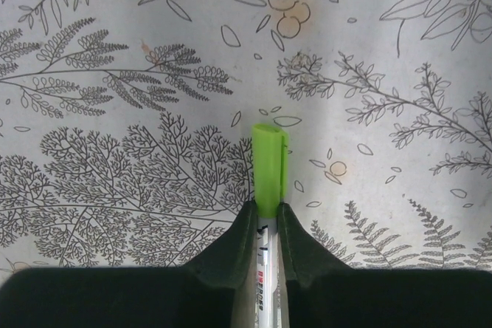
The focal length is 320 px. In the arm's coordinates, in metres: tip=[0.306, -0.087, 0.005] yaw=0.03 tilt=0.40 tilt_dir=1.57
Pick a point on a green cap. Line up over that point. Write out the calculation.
Green cap: at (269, 138)
Where the gripper would land: (269, 206)
Gap right in the picture ≈ -0.001 m
Gap up in the picture ≈ 0.037 m
Picture right, in the arm's axes = (cos(yaw), sin(yaw)) = (cos(0.03), sin(0.03)) = (1.000, 0.030)
Picture up, in the arm's axes = (-sin(yaw), cos(yaw)) = (-0.030, 1.000)
Move = gap right × picture right + gap up × picture up = -0.001 × (1.000, 0.030) + 0.037 × (-0.030, 1.000) = (-0.002, 0.037) m
New position = tip + move = (0.306, -0.087) + (-0.002, 0.037) = (0.304, -0.050) m
Distance to move = √((-0.002)² + 0.037²) = 0.037 m
Already lined up (within 0.02 m)? 0.037 ≥ 0.02, so no
